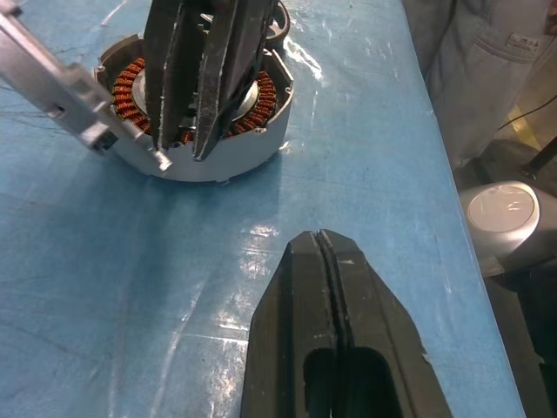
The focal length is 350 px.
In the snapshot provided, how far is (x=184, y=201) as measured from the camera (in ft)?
0.514

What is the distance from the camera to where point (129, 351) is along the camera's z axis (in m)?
0.117

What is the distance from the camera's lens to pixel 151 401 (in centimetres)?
11.0

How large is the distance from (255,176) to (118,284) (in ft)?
0.260

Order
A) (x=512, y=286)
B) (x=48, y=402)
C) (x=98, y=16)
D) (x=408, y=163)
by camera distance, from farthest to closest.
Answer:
1. (x=512, y=286)
2. (x=98, y=16)
3. (x=408, y=163)
4. (x=48, y=402)

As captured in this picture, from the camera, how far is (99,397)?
0.355 feet

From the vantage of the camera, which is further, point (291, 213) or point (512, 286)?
point (512, 286)

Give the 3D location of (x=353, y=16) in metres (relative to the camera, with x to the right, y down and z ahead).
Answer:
(0.068, -0.176, 0.300)

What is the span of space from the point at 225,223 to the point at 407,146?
0.122 m

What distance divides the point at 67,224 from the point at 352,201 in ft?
0.424

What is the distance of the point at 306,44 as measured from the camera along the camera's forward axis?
0.848 ft

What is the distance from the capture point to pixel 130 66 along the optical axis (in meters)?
0.163

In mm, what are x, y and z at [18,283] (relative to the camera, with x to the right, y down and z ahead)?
(-95, 25, 124)

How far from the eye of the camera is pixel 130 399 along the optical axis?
109 mm

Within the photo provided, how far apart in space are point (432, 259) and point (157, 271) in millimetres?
122

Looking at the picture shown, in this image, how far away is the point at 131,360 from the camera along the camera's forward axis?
11.6 cm

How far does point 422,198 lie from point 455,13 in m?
0.542

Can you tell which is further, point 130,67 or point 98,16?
point 98,16

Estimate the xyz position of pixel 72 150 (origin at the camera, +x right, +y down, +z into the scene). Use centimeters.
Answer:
(-9.9, -3.1, 16.5)

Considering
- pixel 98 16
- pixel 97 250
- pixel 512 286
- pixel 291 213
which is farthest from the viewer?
pixel 512 286

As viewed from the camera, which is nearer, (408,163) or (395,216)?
(395,216)

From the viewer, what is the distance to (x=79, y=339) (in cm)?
11.7

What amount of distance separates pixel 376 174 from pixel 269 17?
10.1cm
